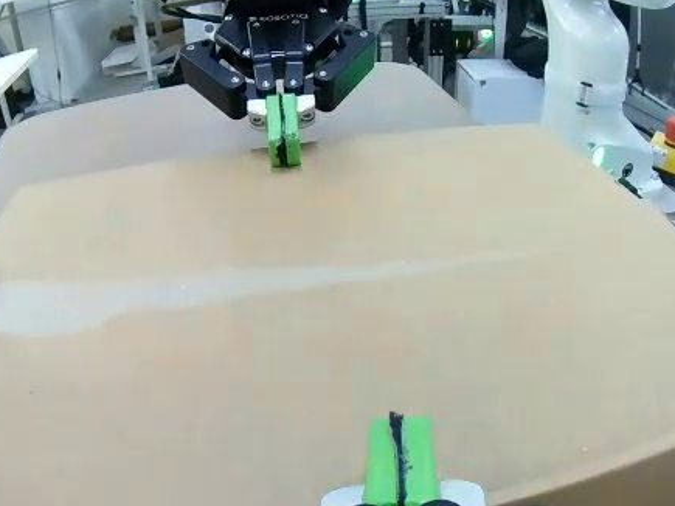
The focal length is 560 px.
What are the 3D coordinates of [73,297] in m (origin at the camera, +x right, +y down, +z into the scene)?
(-0.114, 0.018, 0.224)

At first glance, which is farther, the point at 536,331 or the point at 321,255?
the point at 321,255

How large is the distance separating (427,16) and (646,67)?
2.260 m

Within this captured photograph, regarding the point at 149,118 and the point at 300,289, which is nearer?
the point at 300,289

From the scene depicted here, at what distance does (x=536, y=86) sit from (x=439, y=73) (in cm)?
45.3

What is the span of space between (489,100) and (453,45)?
347mm

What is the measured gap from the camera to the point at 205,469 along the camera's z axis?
5.76 inches

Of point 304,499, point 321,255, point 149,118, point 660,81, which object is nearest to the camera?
point 304,499

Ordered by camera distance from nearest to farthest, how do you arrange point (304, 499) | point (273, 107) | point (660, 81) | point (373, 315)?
point (304, 499) → point (373, 315) → point (273, 107) → point (660, 81)

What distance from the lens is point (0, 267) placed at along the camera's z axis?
245 millimetres

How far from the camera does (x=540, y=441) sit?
0.150 metres

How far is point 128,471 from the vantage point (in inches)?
5.71

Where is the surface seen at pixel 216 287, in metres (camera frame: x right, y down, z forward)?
(-0.046, 0.013, 0.211)

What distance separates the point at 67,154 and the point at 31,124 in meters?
0.161

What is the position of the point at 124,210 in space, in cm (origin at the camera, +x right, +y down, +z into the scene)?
(-11.1, -2.3, 28.1)

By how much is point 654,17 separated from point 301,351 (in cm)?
399.1

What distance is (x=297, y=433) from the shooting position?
155mm

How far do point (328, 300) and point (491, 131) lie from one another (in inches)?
8.05

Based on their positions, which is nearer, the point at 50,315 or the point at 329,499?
the point at 329,499

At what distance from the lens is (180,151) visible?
0.582 m

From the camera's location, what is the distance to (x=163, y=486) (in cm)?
14.2

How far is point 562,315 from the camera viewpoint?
0.623 ft

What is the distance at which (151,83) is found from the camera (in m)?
3.552
